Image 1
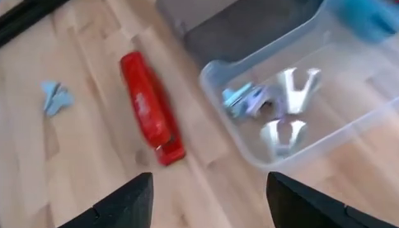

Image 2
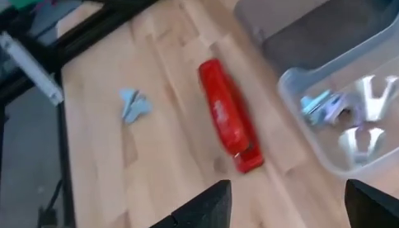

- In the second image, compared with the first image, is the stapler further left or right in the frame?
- Right
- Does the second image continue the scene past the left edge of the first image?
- Yes
